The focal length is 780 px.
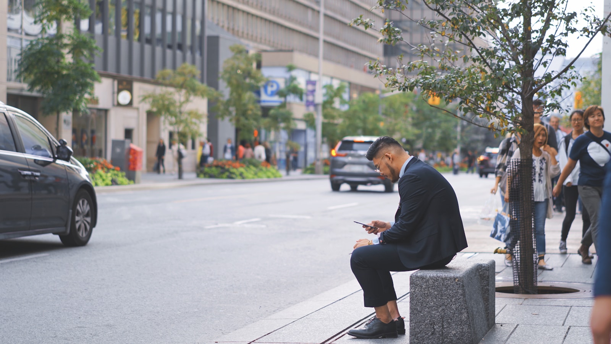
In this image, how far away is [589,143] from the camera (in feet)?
27.2

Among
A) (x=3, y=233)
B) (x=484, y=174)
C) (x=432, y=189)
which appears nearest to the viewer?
(x=432, y=189)

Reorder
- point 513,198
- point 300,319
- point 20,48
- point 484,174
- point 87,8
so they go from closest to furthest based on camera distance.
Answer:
point 300,319 → point 513,198 → point 87,8 → point 20,48 → point 484,174

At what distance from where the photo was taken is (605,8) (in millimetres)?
9531

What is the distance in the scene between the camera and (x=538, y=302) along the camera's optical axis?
651 centimetres

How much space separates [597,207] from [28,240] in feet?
25.3

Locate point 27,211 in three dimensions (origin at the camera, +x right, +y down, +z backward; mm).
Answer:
(-3235, 465, -9125)

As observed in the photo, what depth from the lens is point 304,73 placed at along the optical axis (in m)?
66.2

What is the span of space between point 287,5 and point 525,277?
213 feet

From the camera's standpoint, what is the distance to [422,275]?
4965 millimetres

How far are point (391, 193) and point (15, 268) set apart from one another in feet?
58.3

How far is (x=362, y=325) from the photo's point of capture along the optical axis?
18.9 feet

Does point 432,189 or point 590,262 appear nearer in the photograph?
point 432,189

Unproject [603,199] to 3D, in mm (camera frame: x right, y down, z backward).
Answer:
(808, 74, -2127)

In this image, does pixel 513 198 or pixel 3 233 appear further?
pixel 3 233

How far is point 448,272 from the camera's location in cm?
503

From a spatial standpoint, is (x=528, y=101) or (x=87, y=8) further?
(x=87, y=8)

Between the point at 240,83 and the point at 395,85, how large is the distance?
114ft

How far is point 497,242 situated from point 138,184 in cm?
1892

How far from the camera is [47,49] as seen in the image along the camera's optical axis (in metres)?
25.2

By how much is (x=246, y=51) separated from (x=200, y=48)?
1005cm

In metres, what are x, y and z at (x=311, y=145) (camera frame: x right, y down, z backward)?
(0.52, -2.33, -68.88)

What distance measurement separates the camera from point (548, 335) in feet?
17.1
